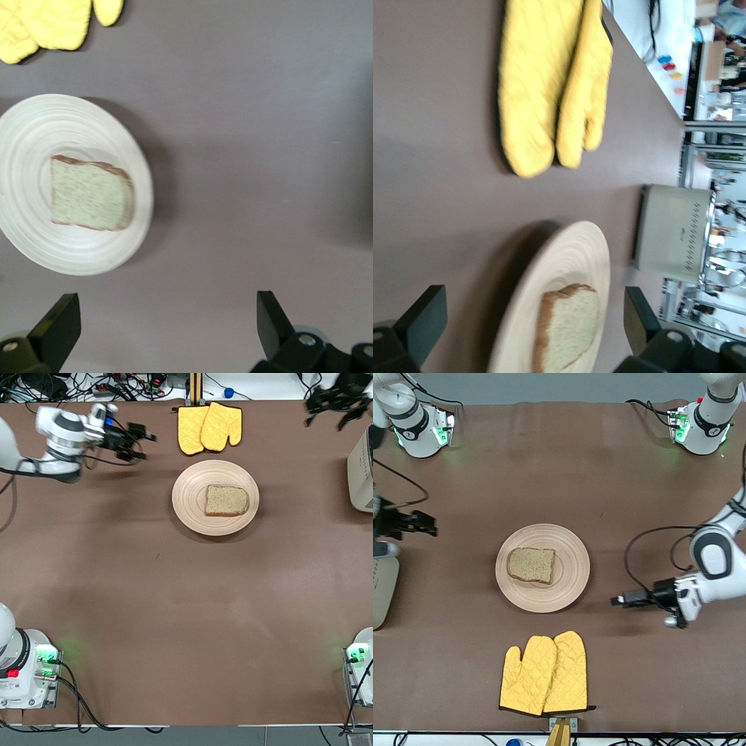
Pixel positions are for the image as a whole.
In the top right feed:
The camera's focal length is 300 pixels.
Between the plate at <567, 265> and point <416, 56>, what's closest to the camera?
That would be point <416, 56>.

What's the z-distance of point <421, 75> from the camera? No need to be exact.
The depth is 218 mm.

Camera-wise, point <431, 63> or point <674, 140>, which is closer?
Pretty sure it's point <431, 63>.

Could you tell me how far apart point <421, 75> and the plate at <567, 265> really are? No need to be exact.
roughly 297 mm

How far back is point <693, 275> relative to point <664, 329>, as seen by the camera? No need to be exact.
638 mm more distance.

